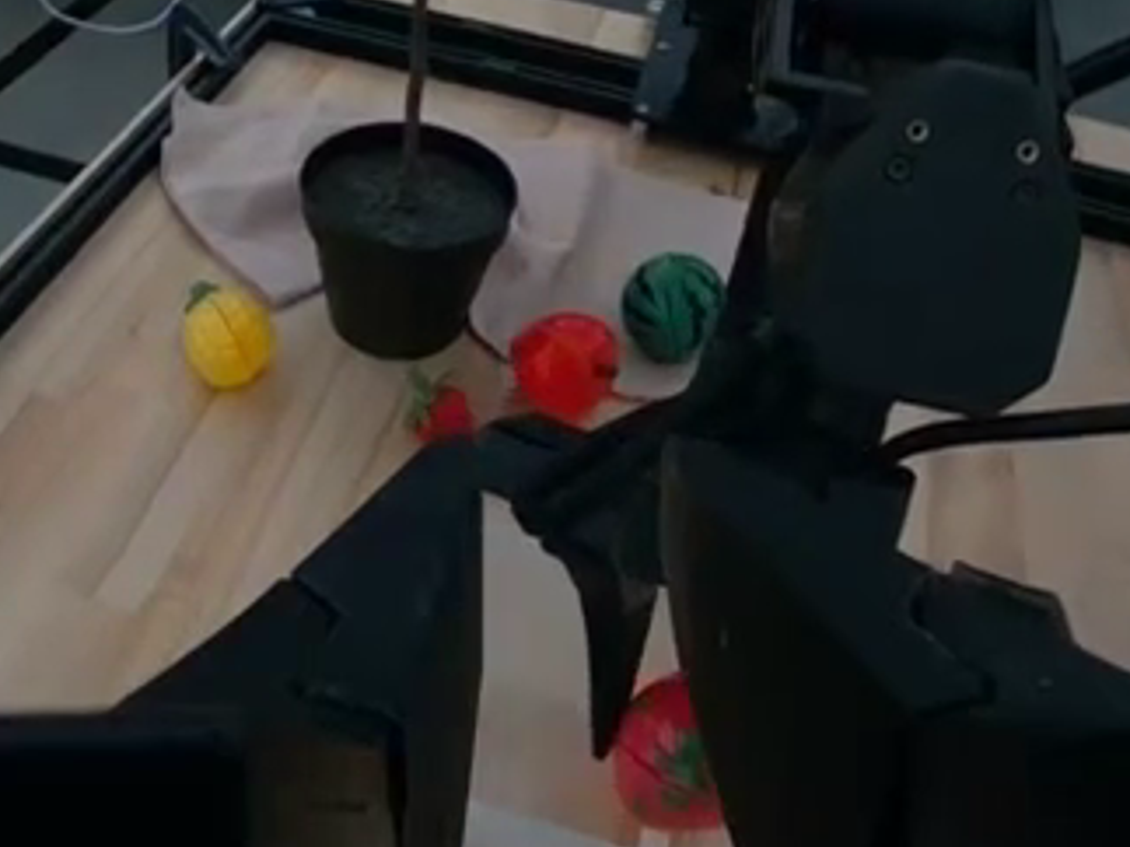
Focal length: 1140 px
**Question:** If I'm looking through this camera, how far away is the watermelon near x=669, y=299?
[A] 64.9 centimetres
[B] 22.1 centimetres
[C] 37.9 centimetres
[D] 111.2 centimetres
**Answer:** [A]

**Question:** How far does the watermelon near x=669, y=299 sit from the plant pot near x=407, y=246?
[A] 16.1 centimetres
[B] 47.6 centimetres
[C] 27.7 centimetres
**Answer:** [A]

**Question:** How wide is the plant pot near x=407, y=246, so I know how far to open the claw?
[A] 10.1 centimetres
[B] 19.9 centimetres
**Answer:** [A]

